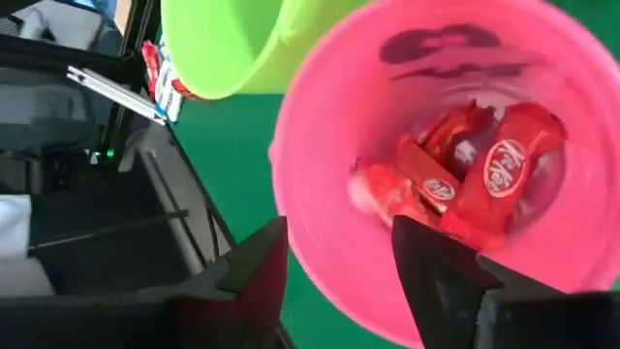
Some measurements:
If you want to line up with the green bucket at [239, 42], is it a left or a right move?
Left.
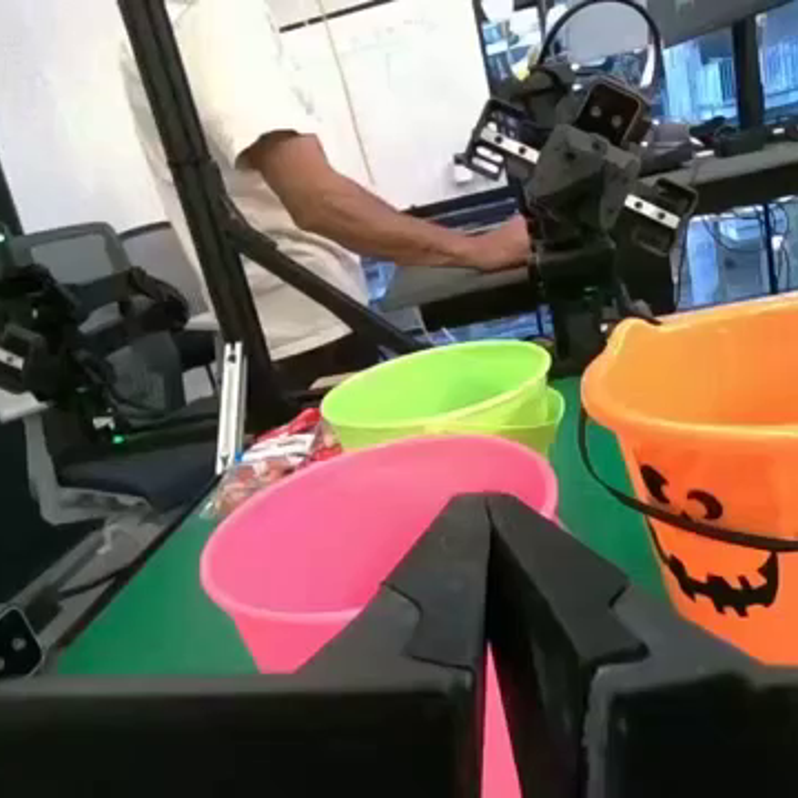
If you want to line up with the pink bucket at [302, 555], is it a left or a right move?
Left.
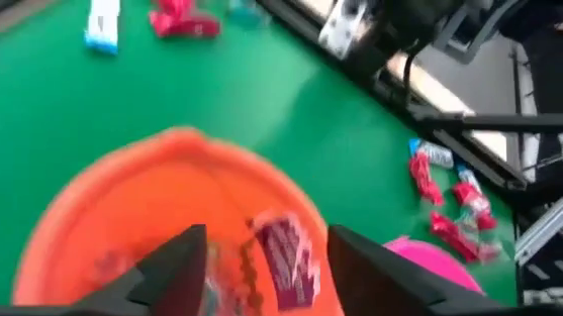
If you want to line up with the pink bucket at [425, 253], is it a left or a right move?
Right.
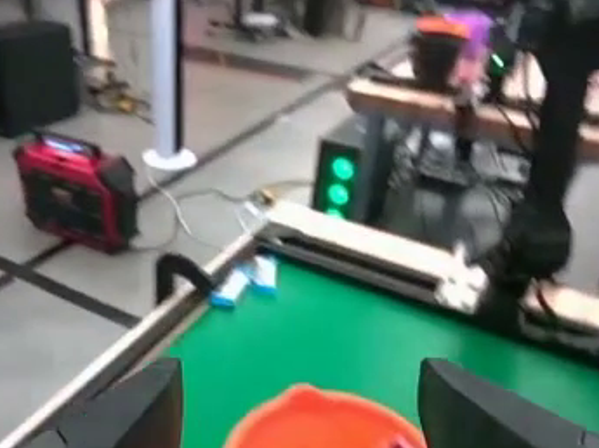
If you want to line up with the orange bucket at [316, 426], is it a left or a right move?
Right.
